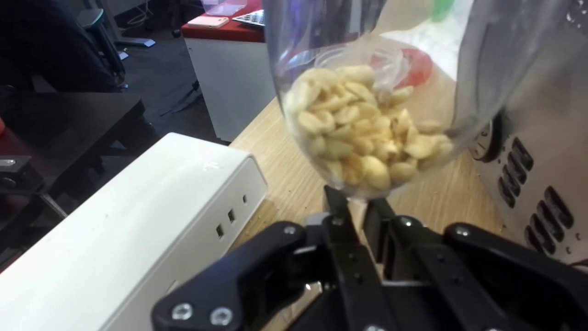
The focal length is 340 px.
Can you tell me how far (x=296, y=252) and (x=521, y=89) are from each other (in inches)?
6.41

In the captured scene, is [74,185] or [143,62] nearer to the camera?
[74,185]

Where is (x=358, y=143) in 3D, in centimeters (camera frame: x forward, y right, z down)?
(11.8, 2.2, -0.8)

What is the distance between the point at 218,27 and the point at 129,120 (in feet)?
3.046

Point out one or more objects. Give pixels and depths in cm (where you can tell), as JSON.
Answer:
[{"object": "small plastic bowl", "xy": [394, 70]}, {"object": "wine glass", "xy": [487, 70]}, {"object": "red disc", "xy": [420, 68], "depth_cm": 11.9}, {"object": "table", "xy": [295, 168], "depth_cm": 29.9}]

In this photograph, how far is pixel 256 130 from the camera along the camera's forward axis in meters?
0.338

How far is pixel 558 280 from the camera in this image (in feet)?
0.312

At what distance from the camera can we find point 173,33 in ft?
8.998

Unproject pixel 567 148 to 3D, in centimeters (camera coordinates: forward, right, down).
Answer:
(15.2, 12.3, -0.8)

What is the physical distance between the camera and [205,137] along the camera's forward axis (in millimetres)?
1633

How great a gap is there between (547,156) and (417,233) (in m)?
0.099

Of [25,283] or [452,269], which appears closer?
[452,269]

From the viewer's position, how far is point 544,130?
0.169m

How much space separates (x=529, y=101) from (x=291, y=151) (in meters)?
0.187

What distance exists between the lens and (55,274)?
0.551 feet

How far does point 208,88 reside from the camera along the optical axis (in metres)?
1.413

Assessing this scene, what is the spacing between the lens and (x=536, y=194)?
18.0 centimetres
